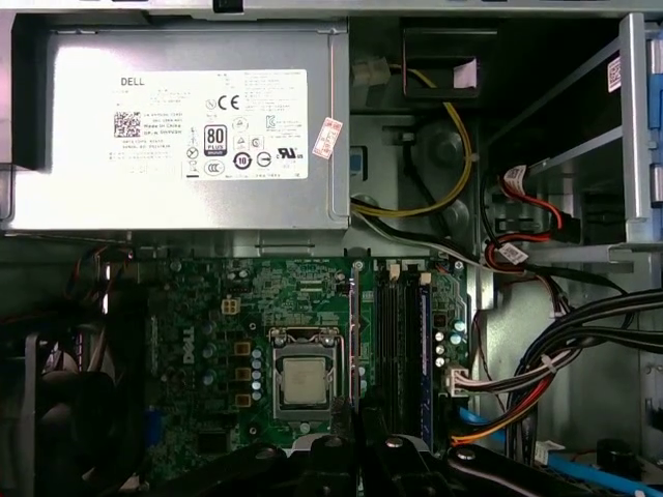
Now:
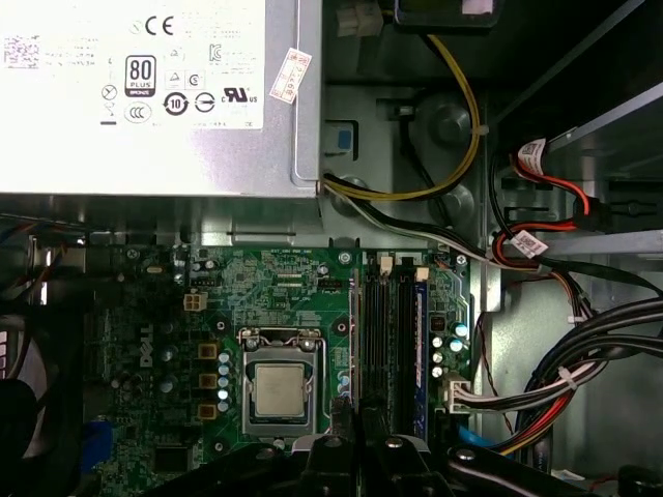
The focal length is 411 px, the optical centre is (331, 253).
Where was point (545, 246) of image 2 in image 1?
[526, 256]
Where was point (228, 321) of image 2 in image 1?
[259, 322]
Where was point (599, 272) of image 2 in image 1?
[572, 276]
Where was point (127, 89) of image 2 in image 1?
[206, 150]
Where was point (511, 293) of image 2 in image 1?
[503, 293]
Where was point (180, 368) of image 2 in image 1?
[218, 363]
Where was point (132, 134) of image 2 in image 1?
[210, 184]
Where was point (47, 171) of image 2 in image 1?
[147, 213]
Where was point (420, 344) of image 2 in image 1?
[424, 338]
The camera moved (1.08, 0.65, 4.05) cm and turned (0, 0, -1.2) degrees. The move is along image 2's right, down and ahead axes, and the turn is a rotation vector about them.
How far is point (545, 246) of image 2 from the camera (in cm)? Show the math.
Same point in image 1: (526, 256)
Lens distortion: small
Without the rotation = (526, 256) rotated by (0, 0, 1.2) degrees = (526, 260)
Parallax in x = 526 - 545 = -19 px
Pixels from centre = 526 - 331 = 195 px
Depth = (focal length * move right - pixels from centre * move ahead) / parallax = (411 * 1.08 - 195 * 4.05) / (-19) = (443.88 - 789.75) / (-19) = -345.87 / (-19) = 18.2 cm
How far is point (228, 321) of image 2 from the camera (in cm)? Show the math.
Same point in image 1: (259, 322)
Lens distortion: small
Without the rotation = (259, 322) rotated by (0, 0, 1.2) degrees = (258, 320)
Parallax in x = 258 - 228 = 30 px
Pixels from centre = 258 - 331 = -73 px
Depth = (focal length * move right - pixels from centre * move ahead) / parallax = (411 * 1.08 - (-73) * 4.05) / 30 = (443.88 - (-295.65)) / 30 = 739.53 / 30 = 24.7 cm
